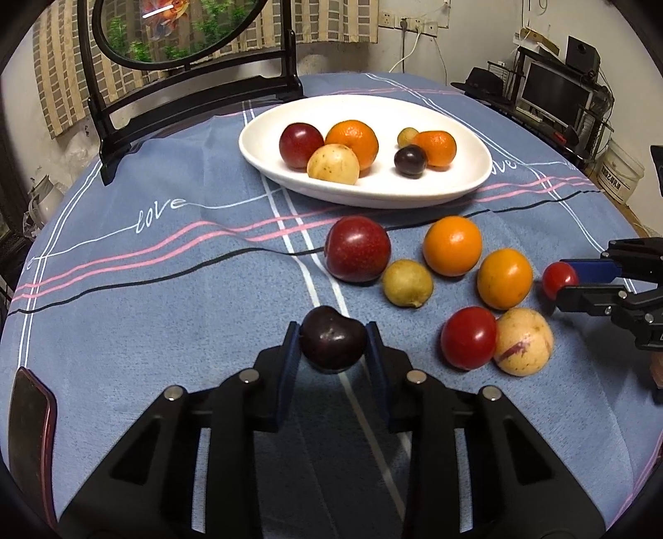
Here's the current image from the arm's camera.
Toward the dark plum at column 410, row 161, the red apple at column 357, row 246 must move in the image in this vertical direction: up.
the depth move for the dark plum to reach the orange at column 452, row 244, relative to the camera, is closer
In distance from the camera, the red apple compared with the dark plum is closer.
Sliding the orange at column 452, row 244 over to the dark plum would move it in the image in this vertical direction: up.
